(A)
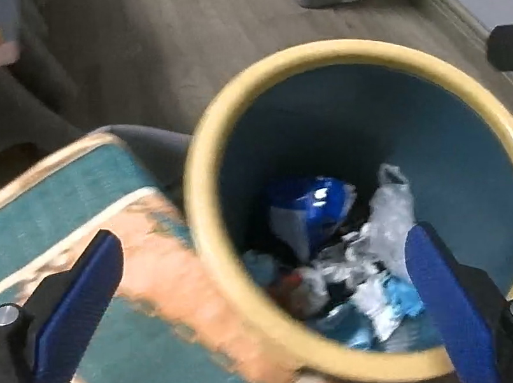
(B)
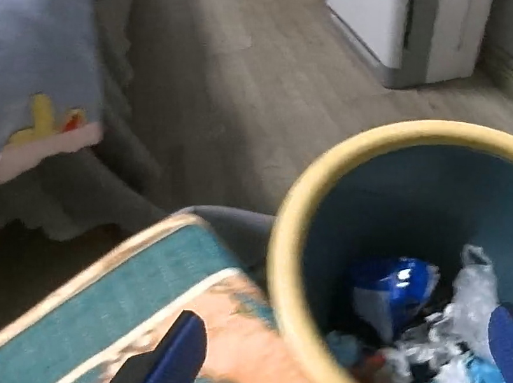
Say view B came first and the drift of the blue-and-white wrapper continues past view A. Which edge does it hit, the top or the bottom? the top
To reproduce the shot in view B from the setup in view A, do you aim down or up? up
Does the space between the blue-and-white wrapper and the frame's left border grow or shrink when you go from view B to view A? shrink
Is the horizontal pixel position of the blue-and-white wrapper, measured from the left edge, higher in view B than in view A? yes
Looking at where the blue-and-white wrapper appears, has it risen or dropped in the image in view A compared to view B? risen
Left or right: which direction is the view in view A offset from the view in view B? right
